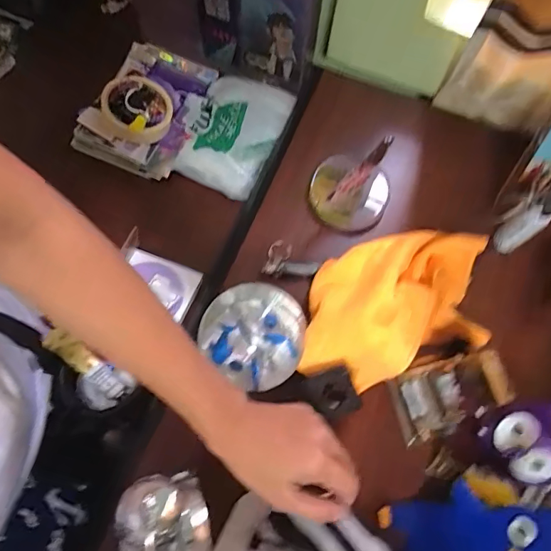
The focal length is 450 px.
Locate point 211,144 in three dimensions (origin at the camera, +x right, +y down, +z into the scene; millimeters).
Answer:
(-86, -175, 601)

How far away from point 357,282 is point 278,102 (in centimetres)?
32.1

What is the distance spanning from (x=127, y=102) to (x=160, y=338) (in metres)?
0.39

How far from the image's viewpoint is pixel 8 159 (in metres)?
0.27

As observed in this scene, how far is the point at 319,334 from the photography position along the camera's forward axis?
43.3 cm

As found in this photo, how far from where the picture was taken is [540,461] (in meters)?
0.40

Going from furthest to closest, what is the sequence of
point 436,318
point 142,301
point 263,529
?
point 436,318 → point 263,529 → point 142,301

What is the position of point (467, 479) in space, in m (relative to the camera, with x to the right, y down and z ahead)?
(0.177, 0.188, 0.417)

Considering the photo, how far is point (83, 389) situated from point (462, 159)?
1.949 feet

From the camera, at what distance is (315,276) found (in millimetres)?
499

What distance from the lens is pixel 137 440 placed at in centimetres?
62.1

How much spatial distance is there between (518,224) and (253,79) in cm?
42.6

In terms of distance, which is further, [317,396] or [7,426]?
[317,396]

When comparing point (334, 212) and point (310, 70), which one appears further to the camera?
point (310, 70)

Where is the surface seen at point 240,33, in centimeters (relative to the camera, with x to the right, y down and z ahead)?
(-4.9, -33.8, 63.1)

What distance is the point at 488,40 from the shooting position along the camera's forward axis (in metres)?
0.49

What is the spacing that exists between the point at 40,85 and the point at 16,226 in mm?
535

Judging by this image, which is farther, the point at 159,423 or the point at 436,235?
the point at 159,423

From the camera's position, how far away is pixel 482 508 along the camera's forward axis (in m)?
0.39

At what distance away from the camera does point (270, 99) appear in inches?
25.38

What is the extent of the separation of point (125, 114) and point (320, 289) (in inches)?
13.79

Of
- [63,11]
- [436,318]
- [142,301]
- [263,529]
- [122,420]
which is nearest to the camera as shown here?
[142,301]

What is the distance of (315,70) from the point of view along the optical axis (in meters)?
0.71
